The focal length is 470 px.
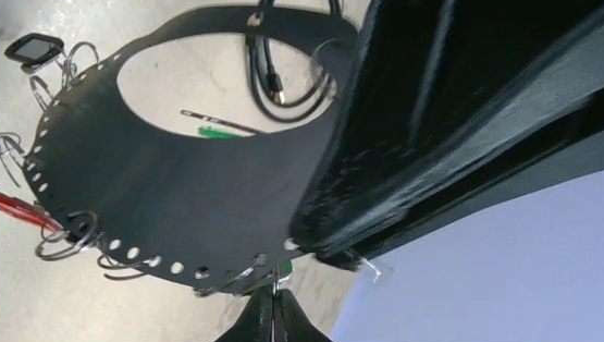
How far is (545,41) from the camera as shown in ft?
0.356

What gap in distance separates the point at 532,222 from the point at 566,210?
5.3 centimetres

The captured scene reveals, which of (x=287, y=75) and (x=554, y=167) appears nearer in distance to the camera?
(x=554, y=167)

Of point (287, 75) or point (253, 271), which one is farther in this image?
point (287, 75)

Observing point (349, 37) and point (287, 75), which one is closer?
point (349, 37)

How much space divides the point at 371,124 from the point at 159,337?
39.2cm

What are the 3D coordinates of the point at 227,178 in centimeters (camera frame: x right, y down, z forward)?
(-2.4, 0.2, 15.5)

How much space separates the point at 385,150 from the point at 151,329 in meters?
0.385

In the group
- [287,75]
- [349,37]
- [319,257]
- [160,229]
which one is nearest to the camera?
[319,257]

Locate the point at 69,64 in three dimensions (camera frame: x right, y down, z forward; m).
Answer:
(-0.153, -0.070, 0.305)

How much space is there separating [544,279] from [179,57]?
0.648 meters

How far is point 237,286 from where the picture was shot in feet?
0.422

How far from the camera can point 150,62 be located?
361 millimetres

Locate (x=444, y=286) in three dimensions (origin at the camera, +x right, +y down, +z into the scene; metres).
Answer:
(0.236, 0.193, 0.788)

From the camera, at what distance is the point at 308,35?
18.6cm

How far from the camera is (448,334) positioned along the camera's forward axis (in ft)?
2.470

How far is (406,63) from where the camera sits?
0.127 meters

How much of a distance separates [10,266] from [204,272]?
242 mm

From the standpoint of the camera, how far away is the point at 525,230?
783mm

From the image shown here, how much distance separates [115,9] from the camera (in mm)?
326

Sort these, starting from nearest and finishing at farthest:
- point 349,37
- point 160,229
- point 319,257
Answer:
point 319,257 → point 160,229 → point 349,37

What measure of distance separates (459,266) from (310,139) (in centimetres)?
71.1

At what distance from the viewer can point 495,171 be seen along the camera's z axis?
11.3 cm
